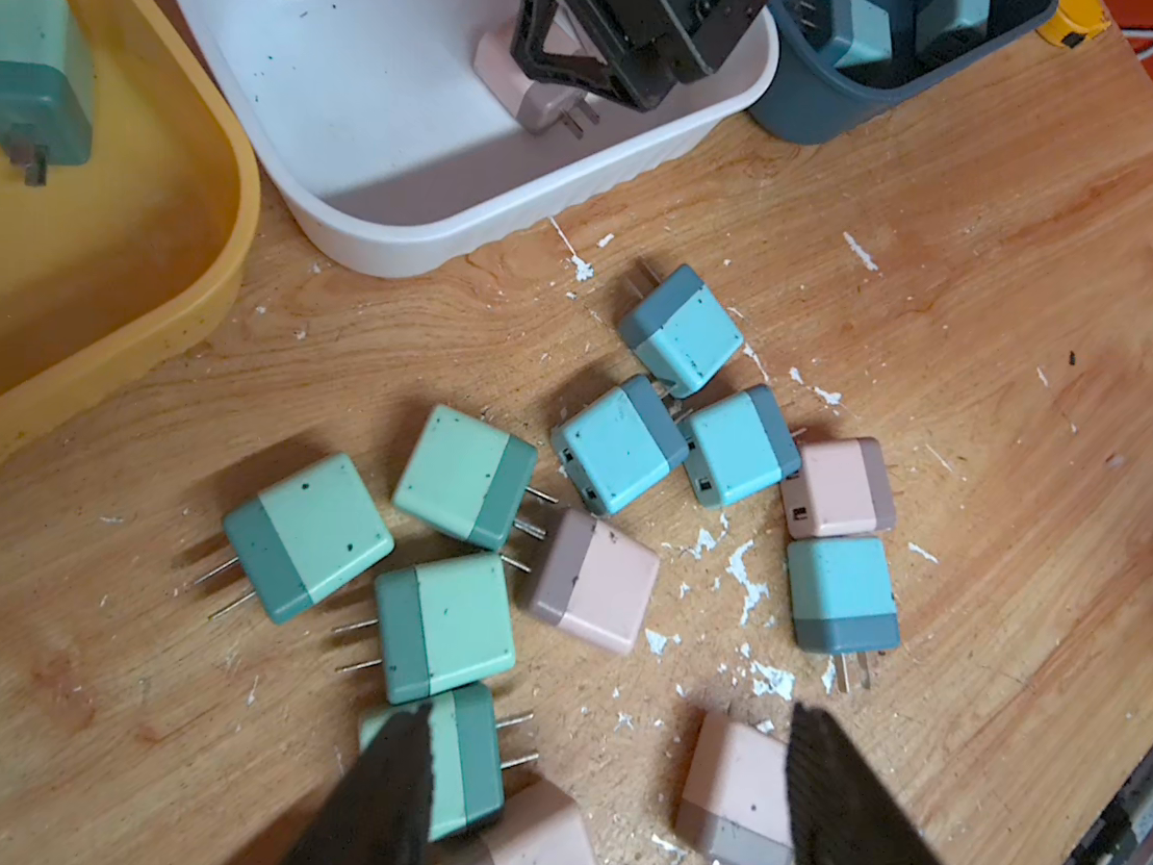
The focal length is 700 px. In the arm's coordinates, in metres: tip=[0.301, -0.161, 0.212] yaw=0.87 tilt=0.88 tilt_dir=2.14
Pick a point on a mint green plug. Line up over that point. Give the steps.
Mint green plug: pixel (471, 757)
Spot straight below the gripper: (437, 672)
Error right in the image ≈ 0.013 m
Error up in the image ≈ -0.025 m
Image right, in the arm's axes = (cos(yaw), sin(yaw)) = (cos(0.87), sin(0.87)) = (0.645, 0.764)
Image up, in the arm's axes = (-sin(yaw), cos(yaw)) = (-0.764, 0.645)
Move = error right * image right + error up * image up = 0.013 * (0.645, 0.764) + (-0.025) * (-0.764, 0.645) = (0.027, -0.006) m
New position = tip + move = (0.301, -0.161) + (0.027, -0.006) = (0.328, -0.167) m
Length of the move = sqrt(0.027^2 + (-0.006)^2) = 0.028 m
Lined up already (within 0.02 m)? 0.028 >= 0.02, so no
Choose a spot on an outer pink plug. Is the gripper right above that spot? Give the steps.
Outer pink plug: pixel (737, 785)
Spot straight below the gripper: (437, 672)
Error right in the image ≈ 0.117 m
Error up in the image ≈ -0.039 m
Image right, in the arm's axes = (cos(yaw), sin(yaw)) = (cos(0.87), sin(0.87)) = (0.645, 0.764)
Image up, in the arm's axes = (-sin(yaw), cos(yaw)) = (-0.764, 0.645)
Move = error right * image right + error up * image up = 0.117 * (0.645, 0.764) + (-0.039) * (-0.764, 0.645) = (0.105, 0.064) m
New position = tip + move = (0.301, -0.161) + (0.105, 0.064) = (0.406, -0.097) m
Length of the move = sqrt(0.105^2 + 0.064^2) = 0.123 m
Lined up (within 0.02 m)? 0.123 >= 0.02, so no
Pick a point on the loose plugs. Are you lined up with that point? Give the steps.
Loose plugs: pixel (619, 444)
Spot straight below the gripper: (437, 672)
Error right in the image ≈ 0.069 m
Error up in the image ≈ 0.081 m
Image right, in the arm's axes = (cos(yaw), sin(yaw)) = (cos(0.87), sin(0.87)) = (0.645, 0.764)
Image up, in the arm's axes = (-sin(yaw), cos(yaw)) = (-0.764, 0.645)
Move = error right * image right + error up * image up = 0.069 * (0.645, 0.764) + 0.081 * (-0.764, 0.645) = (-0.017, 0.105) m
New position = tip + move = (0.301, -0.161) + (-0.017, 0.105) = (0.284, -0.056) m
Length of the move = sqrt((-0.017)^2 + 0.105^2) = 0.106 m
Lined up (within 0.02 m)? 0.106 >= 0.02, so no
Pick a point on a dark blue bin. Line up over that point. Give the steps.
Dark blue bin: pixel (836, 108)
Spot straight below the gripper: (437, 672)
Error right in the image ≈ 0.180 m
Error up in the image ≈ 0.250 m
Image right, in the arm's axes = (cos(yaw), sin(yaw)) = (cos(0.87), sin(0.87)) = (0.645, 0.764)
Image up, in the arm's axes = (-sin(yaw), cos(yaw)) = (-0.764, 0.645)
Move = error right * image right + error up * image up = 0.180 * (0.645, 0.764) + 0.250 * (-0.764, 0.645) = (-0.075, 0.299) m
New position = tip + move = (0.301, -0.161) + (-0.075, 0.299) = (0.226, 0.138) m
Length of the move = sqrt((-0.075)^2 + 0.299^2) = 0.308 m
Lined up already (within 0.02 m)? 0.308 >= 0.02, so no
